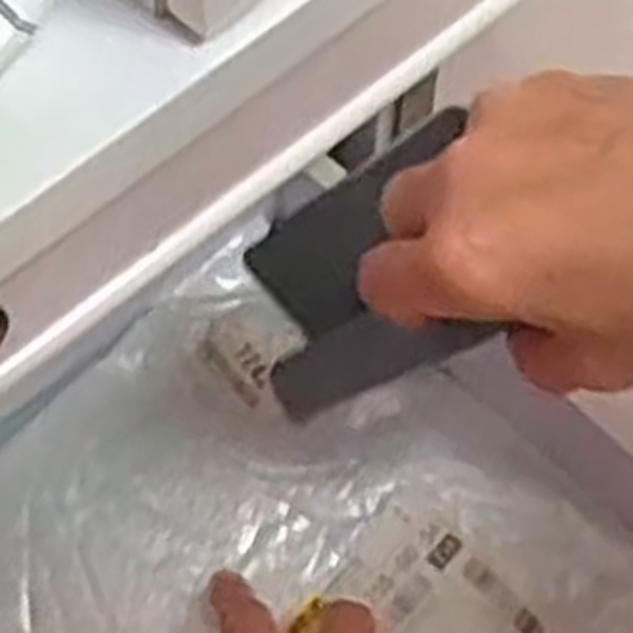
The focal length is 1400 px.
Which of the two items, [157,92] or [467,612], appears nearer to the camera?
[157,92]

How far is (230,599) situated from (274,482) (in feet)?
0.197

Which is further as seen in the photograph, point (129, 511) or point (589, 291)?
point (129, 511)

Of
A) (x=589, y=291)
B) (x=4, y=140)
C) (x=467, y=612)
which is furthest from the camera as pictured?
(x=467, y=612)

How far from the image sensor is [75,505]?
1.702 feet

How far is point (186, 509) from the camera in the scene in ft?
1.701

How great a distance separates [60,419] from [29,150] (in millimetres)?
175

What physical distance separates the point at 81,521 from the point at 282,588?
7.9 centimetres

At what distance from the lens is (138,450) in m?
0.526

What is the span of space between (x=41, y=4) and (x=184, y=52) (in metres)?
0.041

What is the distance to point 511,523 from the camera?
1.738 ft

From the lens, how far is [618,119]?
13.43 inches

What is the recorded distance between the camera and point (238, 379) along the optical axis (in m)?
0.554

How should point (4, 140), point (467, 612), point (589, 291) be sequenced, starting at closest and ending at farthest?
point (589, 291), point (4, 140), point (467, 612)

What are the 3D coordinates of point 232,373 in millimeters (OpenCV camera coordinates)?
(-33, 23, 555)

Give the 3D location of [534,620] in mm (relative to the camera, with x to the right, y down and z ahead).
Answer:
(78, 109, 513)

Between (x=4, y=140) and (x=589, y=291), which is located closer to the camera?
(x=589, y=291)

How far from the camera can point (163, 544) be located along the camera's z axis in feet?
1.682

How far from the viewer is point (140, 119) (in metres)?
0.382

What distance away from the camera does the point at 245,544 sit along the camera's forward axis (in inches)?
20.20

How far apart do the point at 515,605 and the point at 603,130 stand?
22.4 cm

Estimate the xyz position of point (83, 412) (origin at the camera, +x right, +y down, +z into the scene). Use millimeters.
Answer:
(-90, 37, 535)

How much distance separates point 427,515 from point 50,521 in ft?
0.459
